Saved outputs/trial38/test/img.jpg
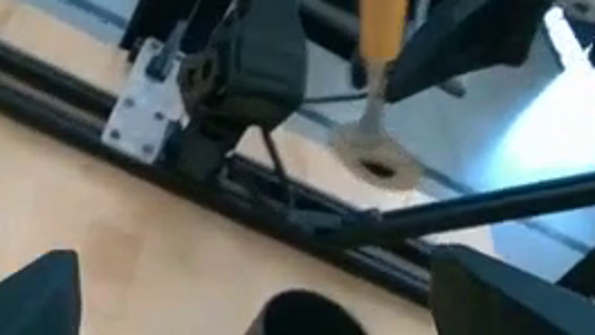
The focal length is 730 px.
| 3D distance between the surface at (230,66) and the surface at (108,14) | 202.5 centimeters. |
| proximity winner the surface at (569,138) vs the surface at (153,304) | The surface at (153,304). |
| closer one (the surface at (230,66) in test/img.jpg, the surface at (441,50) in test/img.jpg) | The surface at (441,50) in test/img.jpg. |
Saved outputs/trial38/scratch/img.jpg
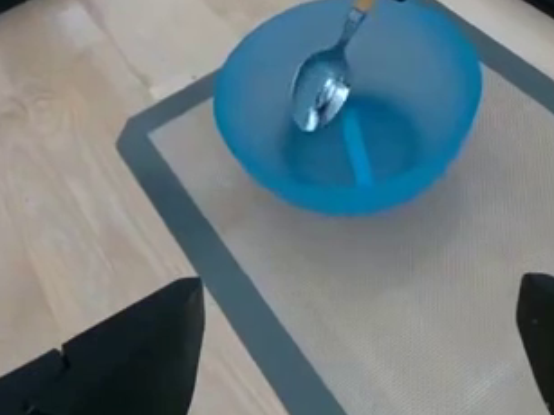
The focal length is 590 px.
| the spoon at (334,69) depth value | 43.1 centimeters. |
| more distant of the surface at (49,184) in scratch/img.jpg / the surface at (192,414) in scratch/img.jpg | The surface at (49,184) in scratch/img.jpg. |
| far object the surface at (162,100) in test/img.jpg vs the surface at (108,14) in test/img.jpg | The surface at (108,14) in test/img.jpg. |
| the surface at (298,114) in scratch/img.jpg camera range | 43.7 centimeters. |
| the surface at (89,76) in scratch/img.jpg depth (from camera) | 52.0 centimeters. |
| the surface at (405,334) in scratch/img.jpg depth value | 34.0 centimeters. |
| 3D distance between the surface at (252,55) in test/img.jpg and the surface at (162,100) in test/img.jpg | 15.9 centimeters. |
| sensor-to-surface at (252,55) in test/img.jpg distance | 56.0 centimeters. |
